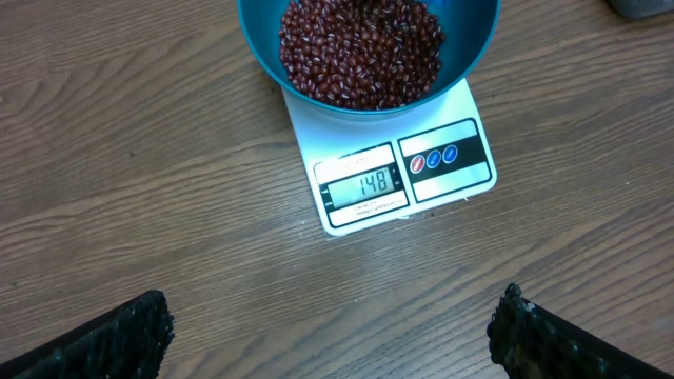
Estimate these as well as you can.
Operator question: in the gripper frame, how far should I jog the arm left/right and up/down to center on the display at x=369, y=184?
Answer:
The sideways and vertical offset from the gripper's axis to the display at x=369, y=184 is 2.6cm to the right and 4.8cm down.
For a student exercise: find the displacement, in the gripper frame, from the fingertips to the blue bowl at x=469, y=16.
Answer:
To get to the blue bowl at x=469, y=16: 9.1cm to the right, 7.7cm up and 19.4cm forward.
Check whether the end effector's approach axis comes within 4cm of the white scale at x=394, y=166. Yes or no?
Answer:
No.
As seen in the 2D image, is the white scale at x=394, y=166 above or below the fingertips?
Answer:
The white scale at x=394, y=166 appears above the fingertips in the 2D image.
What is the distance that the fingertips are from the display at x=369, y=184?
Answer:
Looks like 19.4cm.
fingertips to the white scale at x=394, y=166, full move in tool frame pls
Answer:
In the end effector's own frame, reaching the white scale at x=394, y=166 takes a move of 4.7cm to the right, 3.5cm down and 19.3cm forward.
